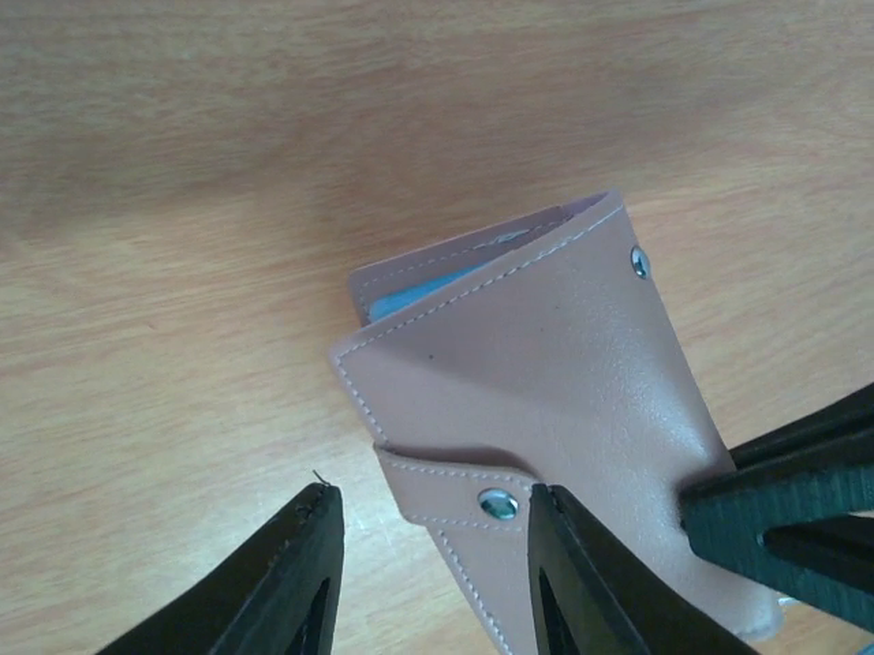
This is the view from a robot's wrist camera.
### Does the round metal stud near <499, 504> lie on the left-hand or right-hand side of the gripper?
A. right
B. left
A. right

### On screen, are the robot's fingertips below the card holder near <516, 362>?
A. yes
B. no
A. yes

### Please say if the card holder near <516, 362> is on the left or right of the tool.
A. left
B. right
B. right

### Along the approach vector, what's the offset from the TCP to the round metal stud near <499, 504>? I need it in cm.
2.2 cm

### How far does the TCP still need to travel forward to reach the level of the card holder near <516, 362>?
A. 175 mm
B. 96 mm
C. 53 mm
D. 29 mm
D. 29 mm

